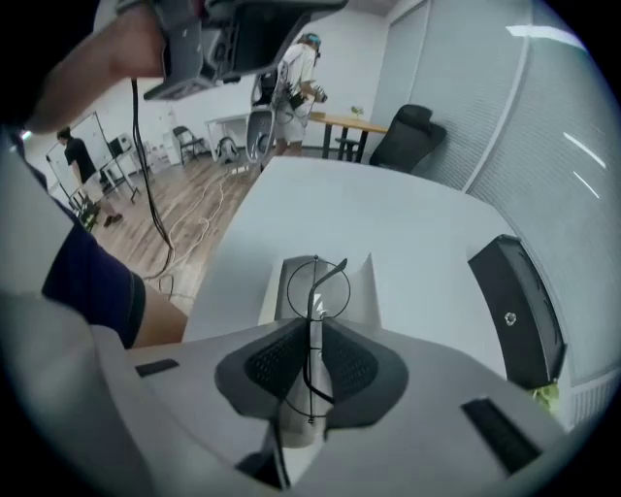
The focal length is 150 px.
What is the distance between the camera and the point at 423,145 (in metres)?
0.792

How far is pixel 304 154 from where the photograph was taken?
7.903ft

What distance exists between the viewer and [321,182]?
30.6 cm

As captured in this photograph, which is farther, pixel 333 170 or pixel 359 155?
pixel 359 155

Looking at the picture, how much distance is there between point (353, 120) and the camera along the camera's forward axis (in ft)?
4.138

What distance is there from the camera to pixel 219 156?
213.3 cm

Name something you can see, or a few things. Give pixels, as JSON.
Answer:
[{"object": "glasses case", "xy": [364, 296]}]

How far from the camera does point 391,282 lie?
0.575 feet

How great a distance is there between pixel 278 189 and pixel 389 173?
1.098 ft

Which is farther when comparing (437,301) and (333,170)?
(333,170)

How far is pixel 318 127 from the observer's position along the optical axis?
2.326 m

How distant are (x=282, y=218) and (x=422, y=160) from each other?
1407 millimetres

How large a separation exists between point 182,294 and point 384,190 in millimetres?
1253

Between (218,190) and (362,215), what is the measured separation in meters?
1.892

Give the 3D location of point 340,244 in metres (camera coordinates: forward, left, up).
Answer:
(0.207, -0.040, 0.003)

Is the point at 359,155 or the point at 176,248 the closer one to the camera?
the point at 176,248

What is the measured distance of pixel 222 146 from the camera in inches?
82.51

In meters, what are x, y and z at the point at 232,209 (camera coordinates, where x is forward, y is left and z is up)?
(1.352, 0.802, 0.377)
